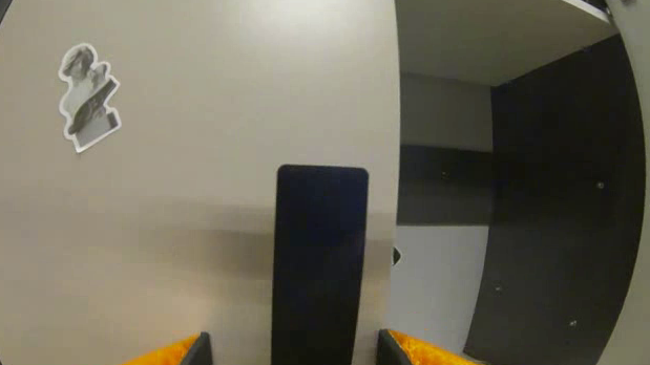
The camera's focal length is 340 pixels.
The spot at (264, 342) is how far from the pale shelf @ (485, 20)?
Looks like 0.331 metres.
Estimate the depth separation of the pale shelf @ (485, 20) relative to the spot at (264, 342).
by 0.117 metres
Find the distance between the spot at (541, 54) and the spot at (522, 37).
Just about 0.049 metres.
What's the distance to the spot at (466, 94) from the camera position?
It's roughly 0.456 metres from the lens.
